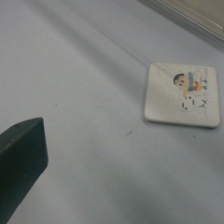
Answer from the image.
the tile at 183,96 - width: 6 cm
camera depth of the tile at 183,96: 17 cm
